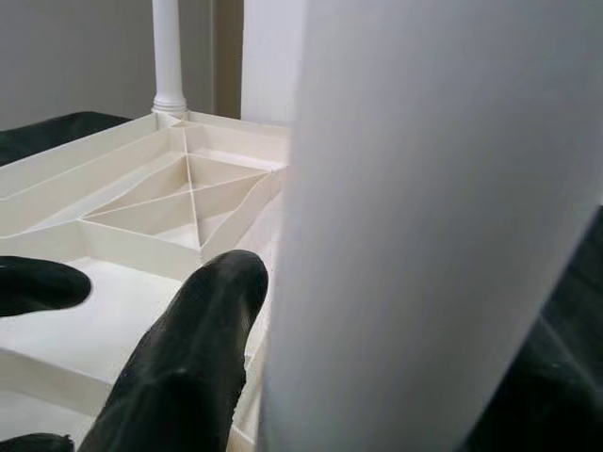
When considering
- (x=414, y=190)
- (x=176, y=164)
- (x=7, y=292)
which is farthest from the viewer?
(x=176, y=164)

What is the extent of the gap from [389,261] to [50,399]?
8.55 inches

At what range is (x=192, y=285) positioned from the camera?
0.07m

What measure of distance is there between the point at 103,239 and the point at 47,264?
0.15 m

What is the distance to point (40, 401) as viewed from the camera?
0.640 feet

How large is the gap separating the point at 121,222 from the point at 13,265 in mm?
185

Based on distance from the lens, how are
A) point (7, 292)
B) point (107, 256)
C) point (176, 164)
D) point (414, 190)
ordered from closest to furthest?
point (414, 190) → point (7, 292) → point (107, 256) → point (176, 164)

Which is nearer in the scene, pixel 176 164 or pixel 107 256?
pixel 107 256

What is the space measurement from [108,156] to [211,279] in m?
0.42

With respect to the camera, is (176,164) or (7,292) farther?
(176,164)

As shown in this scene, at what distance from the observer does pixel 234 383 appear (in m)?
0.06

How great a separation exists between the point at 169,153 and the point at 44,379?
14.66 inches

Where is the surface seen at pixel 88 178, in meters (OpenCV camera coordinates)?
(-0.225, -0.045, 0.399)

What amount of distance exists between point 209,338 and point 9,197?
367mm

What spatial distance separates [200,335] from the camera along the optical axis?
6.2cm

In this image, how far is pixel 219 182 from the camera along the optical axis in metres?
0.47

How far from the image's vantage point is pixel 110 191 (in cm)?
40.1

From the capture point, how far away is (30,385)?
198 millimetres

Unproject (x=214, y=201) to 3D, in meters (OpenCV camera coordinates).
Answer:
(-0.087, -0.020, 0.380)

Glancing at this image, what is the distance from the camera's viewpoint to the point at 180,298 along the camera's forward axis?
7.1 centimetres

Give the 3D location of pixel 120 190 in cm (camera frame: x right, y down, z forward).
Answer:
(-19.5, -3.3, 40.8)

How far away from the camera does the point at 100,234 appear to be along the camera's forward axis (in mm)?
292

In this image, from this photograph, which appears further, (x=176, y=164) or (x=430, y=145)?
(x=176, y=164)
